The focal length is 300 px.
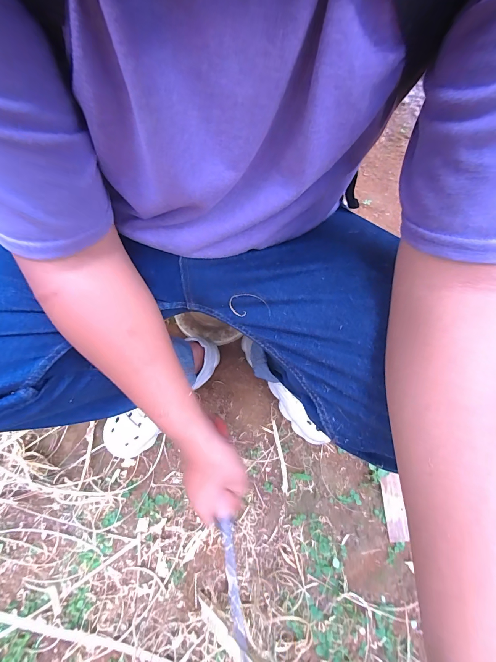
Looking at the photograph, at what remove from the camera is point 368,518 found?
0.562m

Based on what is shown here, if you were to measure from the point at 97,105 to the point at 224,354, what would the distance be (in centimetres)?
54.2

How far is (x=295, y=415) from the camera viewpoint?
1.991 ft

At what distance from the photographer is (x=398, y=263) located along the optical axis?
0.786 feet

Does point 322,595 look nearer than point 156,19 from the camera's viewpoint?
No

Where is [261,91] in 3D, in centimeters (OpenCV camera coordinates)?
(0.8, -14.1, 17.3)

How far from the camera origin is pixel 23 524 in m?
0.526

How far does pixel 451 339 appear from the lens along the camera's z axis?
0.184 m

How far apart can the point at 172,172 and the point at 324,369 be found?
0.208 meters

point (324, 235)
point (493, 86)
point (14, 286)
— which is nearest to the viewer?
point (493, 86)

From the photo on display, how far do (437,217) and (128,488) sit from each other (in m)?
0.619

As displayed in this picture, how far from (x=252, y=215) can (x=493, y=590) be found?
0.270m

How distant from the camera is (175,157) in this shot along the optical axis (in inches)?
7.79

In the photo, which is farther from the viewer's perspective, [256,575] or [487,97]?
[256,575]

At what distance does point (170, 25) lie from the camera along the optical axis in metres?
0.152

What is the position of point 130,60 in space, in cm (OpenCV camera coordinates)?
(-6.0, -13.7, 14.9)

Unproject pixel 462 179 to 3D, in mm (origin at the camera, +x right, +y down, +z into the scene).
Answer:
(122, -86, 168)

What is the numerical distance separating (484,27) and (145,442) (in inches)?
25.18

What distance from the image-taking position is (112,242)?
0.923ft

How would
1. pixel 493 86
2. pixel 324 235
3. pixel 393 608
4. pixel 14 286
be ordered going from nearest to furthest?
1. pixel 493 86
2. pixel 14 286
3. pixel 324 235
4. pixel 393 608

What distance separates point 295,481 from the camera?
0.588 meters

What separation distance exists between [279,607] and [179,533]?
0.210 meters

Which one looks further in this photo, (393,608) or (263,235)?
(393,608)
